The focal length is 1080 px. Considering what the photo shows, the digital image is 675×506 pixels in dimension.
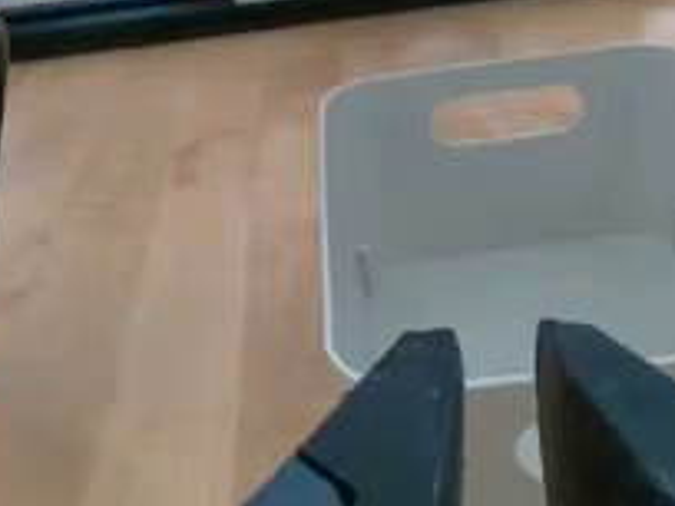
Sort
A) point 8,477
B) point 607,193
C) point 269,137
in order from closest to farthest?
1. point 8,477
2. point 607,193
3. point 269,137

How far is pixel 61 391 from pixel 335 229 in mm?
127

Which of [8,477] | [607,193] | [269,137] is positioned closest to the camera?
[8,477]

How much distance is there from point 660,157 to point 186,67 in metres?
0.374

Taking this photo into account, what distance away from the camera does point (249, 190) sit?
0.522 meters

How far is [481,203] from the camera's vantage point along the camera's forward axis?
1.384ft

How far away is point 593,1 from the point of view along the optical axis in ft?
2.298

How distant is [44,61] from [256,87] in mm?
186

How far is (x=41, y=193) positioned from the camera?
1.808 ft

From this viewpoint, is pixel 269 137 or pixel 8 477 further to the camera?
pixel 269 137

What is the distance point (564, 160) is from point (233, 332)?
0.472 feet

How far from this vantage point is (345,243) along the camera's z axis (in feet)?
1.188

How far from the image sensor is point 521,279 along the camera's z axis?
0.414 metres

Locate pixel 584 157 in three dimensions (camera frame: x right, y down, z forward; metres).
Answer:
(0.096, -0.038, 0.413)

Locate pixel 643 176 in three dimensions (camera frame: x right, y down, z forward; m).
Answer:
(0.120, -0.030, 0.414)

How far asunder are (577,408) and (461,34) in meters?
0.607

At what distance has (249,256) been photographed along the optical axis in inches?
18.34

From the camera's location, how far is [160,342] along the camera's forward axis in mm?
416

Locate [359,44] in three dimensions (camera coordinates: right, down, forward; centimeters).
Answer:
(1.4, -13.4, 68.1)

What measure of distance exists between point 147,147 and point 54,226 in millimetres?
89

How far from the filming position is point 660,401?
8.5 cm
